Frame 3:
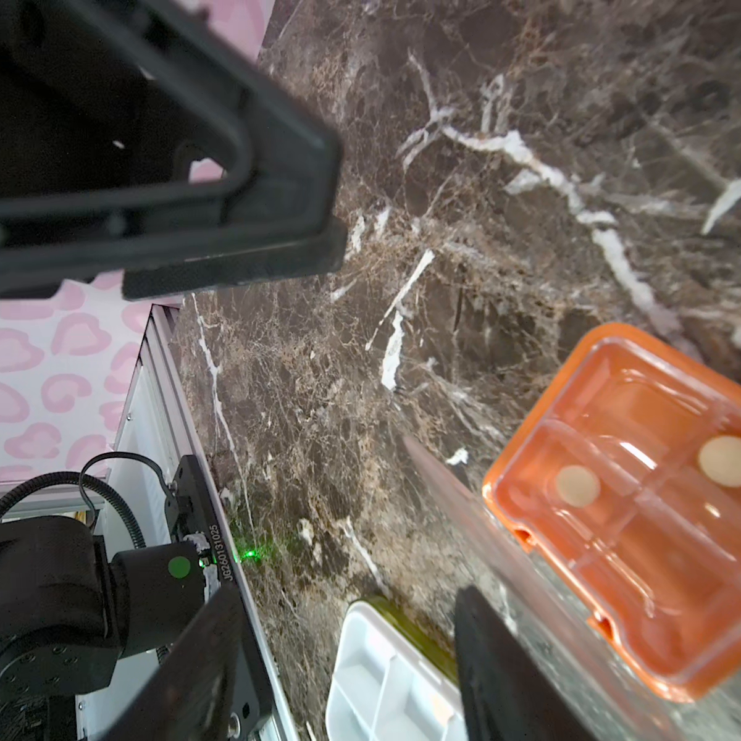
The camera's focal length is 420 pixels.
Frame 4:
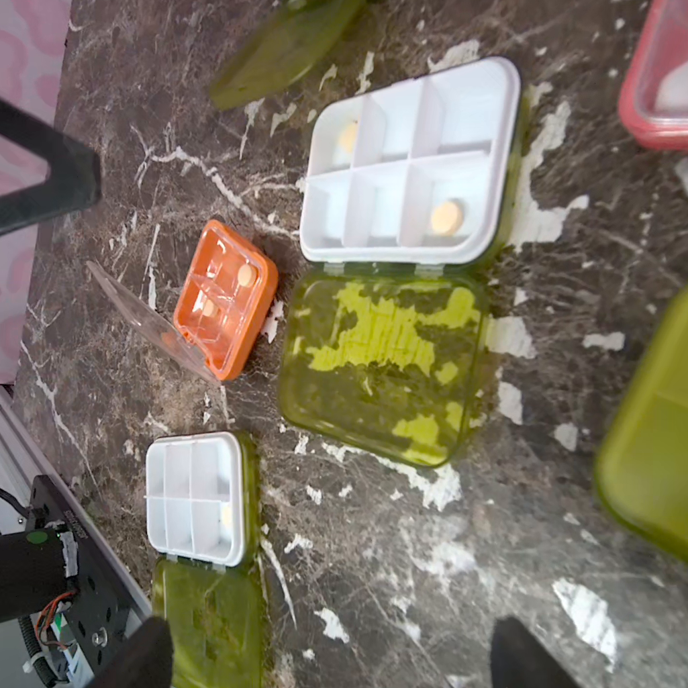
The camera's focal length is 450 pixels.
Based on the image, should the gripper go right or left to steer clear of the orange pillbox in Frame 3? left
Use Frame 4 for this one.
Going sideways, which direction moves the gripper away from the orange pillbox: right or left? right
